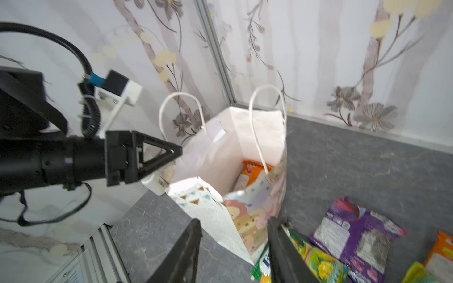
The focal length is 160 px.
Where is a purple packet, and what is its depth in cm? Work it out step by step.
Location: (354, 234)
Edge pixels: (343, 263), (377, 213)
Size in pixels = √((377 − 343)² + (263 − 213)²) = 60 px
True size ≈ 11.6 cm
Distance from the camera = focal length × true size ÷ size in pixels = 160 × 11.6 ÷ 60 = 30.9 cm
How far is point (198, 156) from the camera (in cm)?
32.5
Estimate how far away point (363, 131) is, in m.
0.525
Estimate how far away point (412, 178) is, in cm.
39.3
